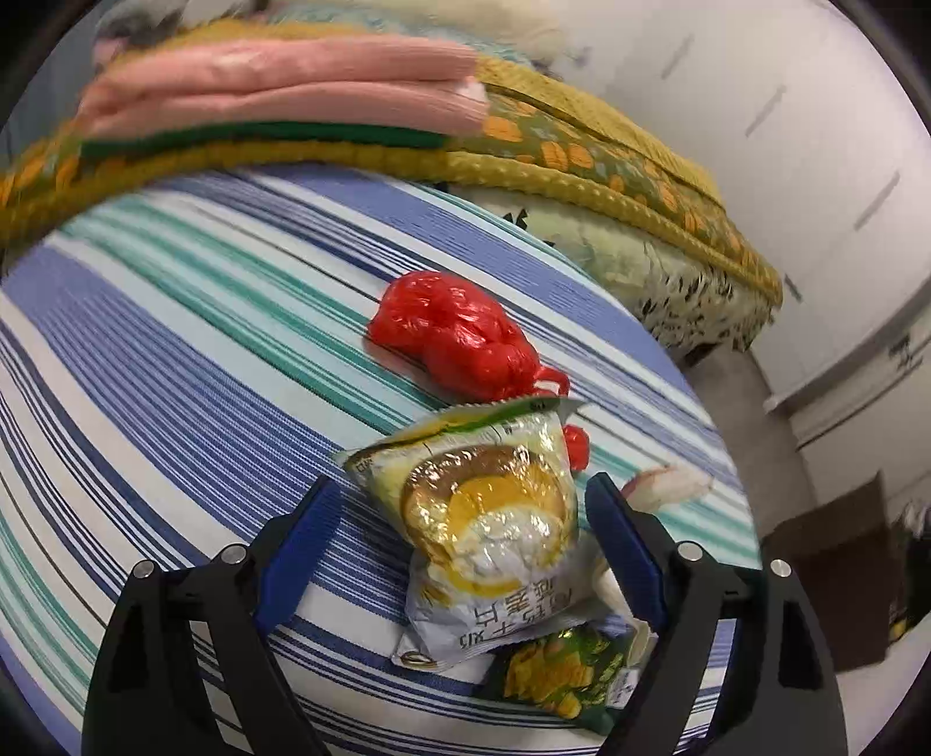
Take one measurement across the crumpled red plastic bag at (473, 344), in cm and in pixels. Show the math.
Actual size ≈ 4.5 cm
Edge pixels: (447, 387), (500, 304)
Size in pixels = sqrt((500 - 447)^2 + (387 - 304)^2) = 98 px
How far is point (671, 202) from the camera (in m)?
0.42
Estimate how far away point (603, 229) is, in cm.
40.3
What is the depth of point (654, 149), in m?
0.78
